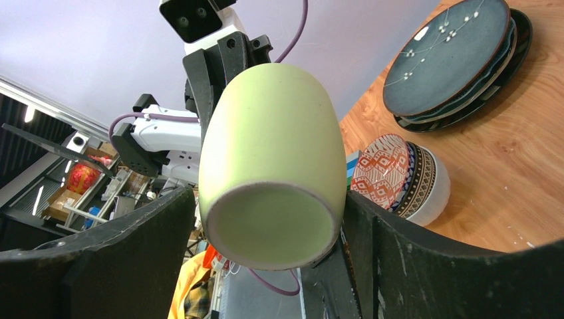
1. Looking across the image horizontally, which side of the gripper fingers is the red-patterned bowl @ 380,171 on?
Right
2. To end up at the pale green mug, does the red-patterned bowl @ 380,171 have to move farther from the camera or closer to it?
Closer
3. right or left: where does the red-patterned bowl @ 380,171 have to go to get to the pale green mug?
Left
